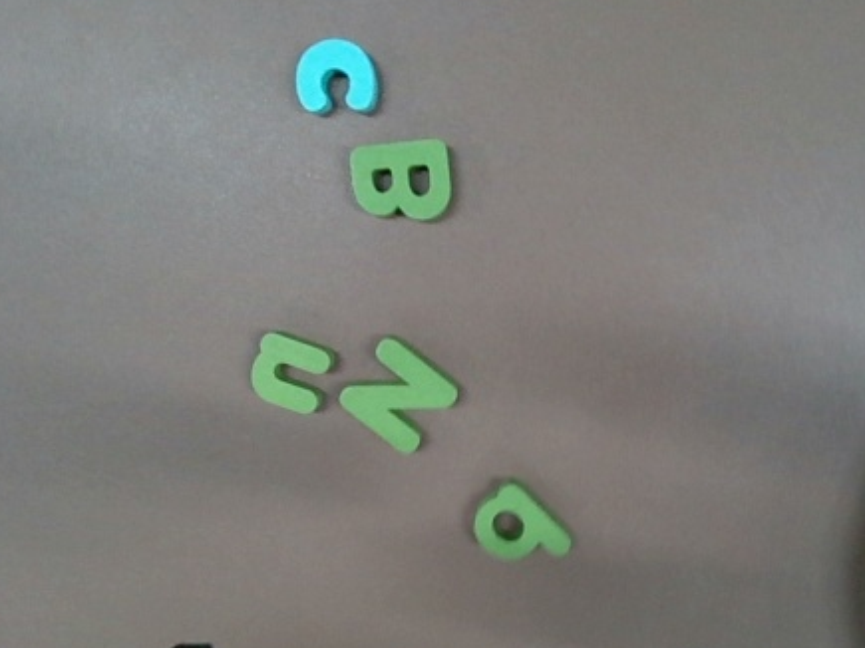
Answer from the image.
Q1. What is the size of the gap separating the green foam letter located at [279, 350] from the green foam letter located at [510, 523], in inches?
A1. Around 2.6 inches

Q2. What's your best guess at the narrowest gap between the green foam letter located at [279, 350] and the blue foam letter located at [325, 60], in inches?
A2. Around 2.8 inches

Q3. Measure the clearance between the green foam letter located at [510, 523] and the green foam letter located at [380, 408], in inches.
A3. Around 1.2 inches

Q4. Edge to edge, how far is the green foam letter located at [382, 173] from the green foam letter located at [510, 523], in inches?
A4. Around 3.7 inches

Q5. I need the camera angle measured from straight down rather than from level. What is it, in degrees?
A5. Around 7 degrees

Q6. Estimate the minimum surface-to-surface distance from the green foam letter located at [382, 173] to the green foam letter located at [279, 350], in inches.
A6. Around 1.8 inches

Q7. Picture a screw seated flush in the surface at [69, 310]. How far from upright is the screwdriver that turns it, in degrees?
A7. Around 0 degrees

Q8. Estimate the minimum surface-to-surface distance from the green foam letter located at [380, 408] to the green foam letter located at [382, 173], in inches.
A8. Around 1.5 inches

